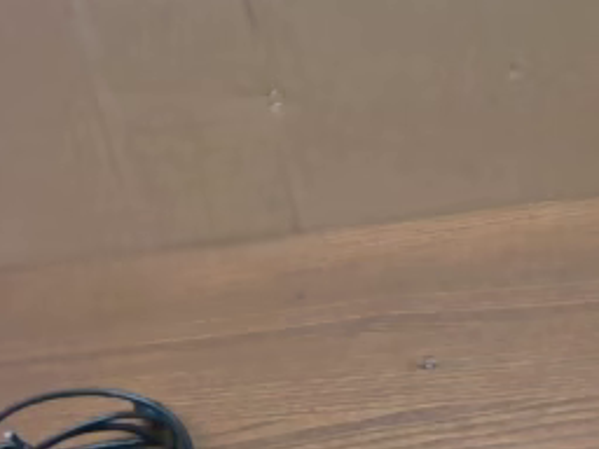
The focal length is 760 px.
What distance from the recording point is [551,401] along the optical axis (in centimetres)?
38.5

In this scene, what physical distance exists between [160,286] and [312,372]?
0.212 m

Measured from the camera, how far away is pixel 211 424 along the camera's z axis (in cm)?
44.5

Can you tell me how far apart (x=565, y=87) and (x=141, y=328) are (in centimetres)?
36.7

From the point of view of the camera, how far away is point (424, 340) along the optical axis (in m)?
0.468

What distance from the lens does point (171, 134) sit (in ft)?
2.174

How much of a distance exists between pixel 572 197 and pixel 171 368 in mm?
342

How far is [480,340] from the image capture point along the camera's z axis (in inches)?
17.80

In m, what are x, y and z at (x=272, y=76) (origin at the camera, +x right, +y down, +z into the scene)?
(-0.019, -0.119, 0.621)

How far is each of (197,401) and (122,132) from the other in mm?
286

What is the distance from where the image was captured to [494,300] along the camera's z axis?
49.1 cm

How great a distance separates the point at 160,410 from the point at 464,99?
331mm

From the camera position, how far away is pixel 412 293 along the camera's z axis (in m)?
0.525

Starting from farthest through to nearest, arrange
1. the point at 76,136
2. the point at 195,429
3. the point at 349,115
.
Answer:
1. the point at 76,136
2. the point at 349,115
3. the point at 195,429

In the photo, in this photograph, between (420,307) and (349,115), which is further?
(349,115)

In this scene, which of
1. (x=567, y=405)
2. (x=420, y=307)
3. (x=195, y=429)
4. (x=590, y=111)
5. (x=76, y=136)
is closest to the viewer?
(x=567, y=405)

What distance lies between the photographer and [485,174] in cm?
61.5

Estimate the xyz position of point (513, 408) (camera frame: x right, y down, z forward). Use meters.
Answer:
(0.113, 0.097, 0.387)

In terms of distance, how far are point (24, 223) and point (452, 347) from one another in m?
0.444

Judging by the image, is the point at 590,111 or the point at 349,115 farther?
the point at 349,115

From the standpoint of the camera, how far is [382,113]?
0.614 metres

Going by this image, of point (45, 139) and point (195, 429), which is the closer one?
point (195, 429)

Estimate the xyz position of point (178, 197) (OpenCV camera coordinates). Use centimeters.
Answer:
(-10.1, -2.3, 68.8)
